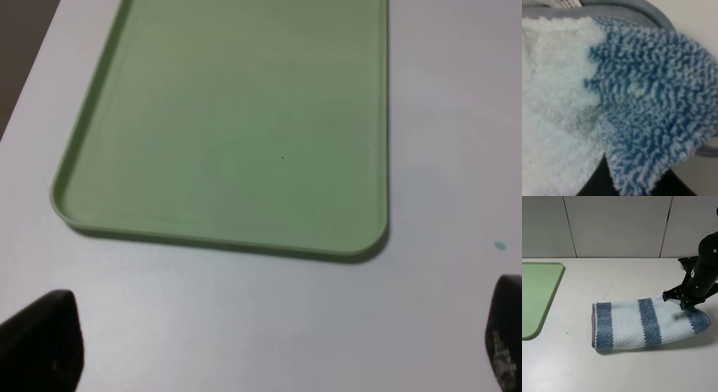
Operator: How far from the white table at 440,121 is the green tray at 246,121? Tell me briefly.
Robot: Around 172 millimeters, point to point.
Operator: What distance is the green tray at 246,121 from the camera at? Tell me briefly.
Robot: Around 438 millimeters.
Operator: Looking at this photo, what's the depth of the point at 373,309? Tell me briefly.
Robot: Estimated at 353 millimeters.
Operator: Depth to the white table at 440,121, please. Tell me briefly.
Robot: It's 439 millimeters away.
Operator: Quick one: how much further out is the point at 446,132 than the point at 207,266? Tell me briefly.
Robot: I'd say 63 millimeters.
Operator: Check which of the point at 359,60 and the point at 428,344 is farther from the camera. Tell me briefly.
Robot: It would be the point at 359,60.
